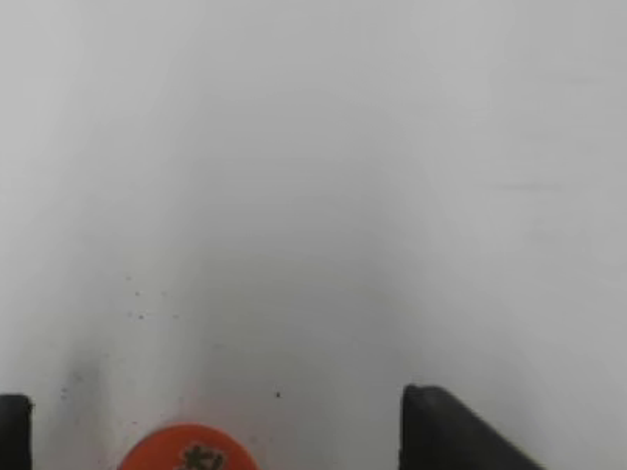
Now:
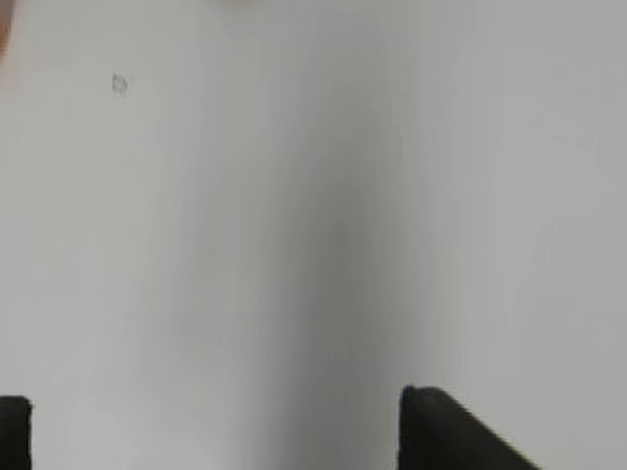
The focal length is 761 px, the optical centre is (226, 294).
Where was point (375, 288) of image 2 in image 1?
out of view
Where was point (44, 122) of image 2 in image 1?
out of view
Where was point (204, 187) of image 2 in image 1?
out of view
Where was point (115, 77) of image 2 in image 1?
out of view
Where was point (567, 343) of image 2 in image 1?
out of view
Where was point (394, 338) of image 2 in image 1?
out of view
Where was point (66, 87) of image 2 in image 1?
out of view
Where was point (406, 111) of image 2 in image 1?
out of view
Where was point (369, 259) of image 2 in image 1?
out of view
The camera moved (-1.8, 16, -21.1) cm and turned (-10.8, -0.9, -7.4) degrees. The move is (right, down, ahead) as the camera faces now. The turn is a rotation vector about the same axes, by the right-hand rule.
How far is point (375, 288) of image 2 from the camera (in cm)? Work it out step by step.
Match in image 1: out of view, so can't triangulate
Depth ~ 35.0 cm
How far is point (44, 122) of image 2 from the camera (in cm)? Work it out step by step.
Match in image 1: out of view, so can't triangulate
Depth ~ 35.6 cm
